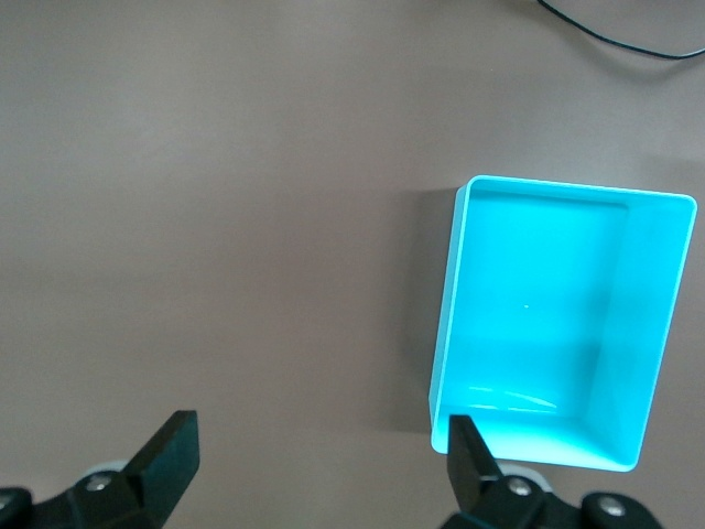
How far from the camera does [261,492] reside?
2.052 feet

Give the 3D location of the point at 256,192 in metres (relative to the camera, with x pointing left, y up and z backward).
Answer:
(0.128, 0.095, -0.550)

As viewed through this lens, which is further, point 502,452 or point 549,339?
point 549,339

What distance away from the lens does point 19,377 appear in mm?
607

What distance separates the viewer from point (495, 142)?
1.739 feet

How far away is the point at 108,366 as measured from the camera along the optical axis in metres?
0.599

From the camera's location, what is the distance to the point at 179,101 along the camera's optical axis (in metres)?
0.534

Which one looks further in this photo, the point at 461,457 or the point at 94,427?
the point at 94,427

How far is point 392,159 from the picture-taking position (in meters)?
0.538

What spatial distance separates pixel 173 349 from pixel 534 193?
0.520m

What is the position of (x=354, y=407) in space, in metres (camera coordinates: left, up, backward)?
(0.001, -0.198, -0.598)

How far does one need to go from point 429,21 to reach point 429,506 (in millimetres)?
656

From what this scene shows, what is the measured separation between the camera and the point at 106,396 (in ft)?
1.994

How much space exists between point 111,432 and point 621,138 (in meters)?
0.801

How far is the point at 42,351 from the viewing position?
598mm

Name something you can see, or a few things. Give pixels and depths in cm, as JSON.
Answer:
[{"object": "cyan bin", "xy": [622, 358], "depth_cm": 53.2}]

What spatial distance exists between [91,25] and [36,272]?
331 millimetres

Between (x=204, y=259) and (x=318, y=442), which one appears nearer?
(x=204, y=259)
